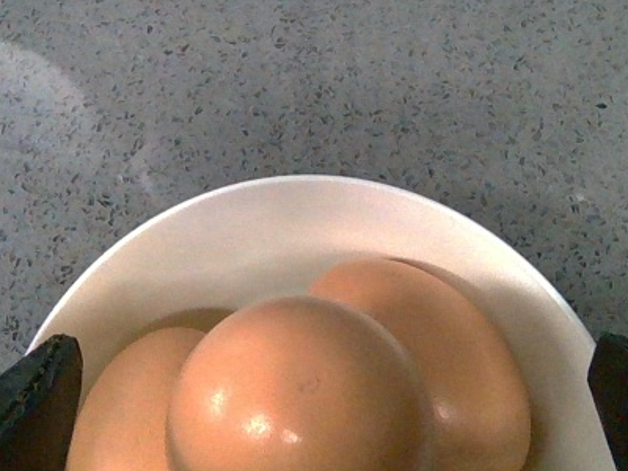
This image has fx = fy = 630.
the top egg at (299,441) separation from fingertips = 2.4 cm
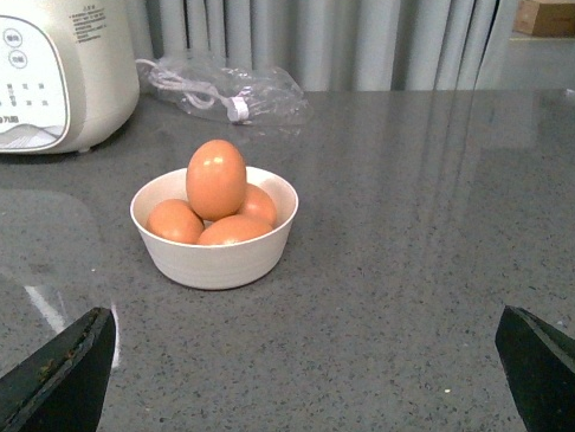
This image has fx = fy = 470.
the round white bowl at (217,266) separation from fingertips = 20.4 cm
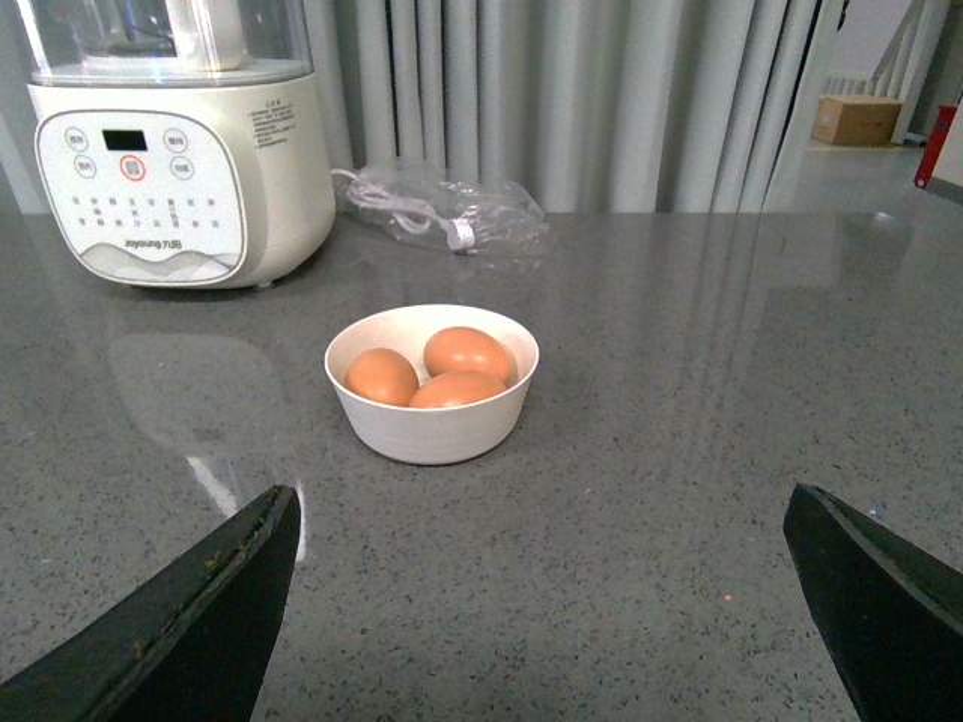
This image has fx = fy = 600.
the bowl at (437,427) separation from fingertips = 19.7 cm
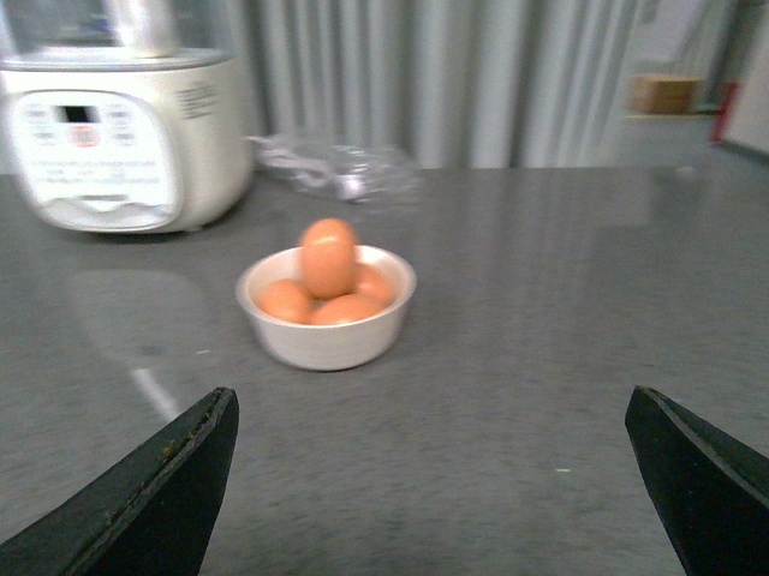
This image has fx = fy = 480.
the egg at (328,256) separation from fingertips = 22.7 cm
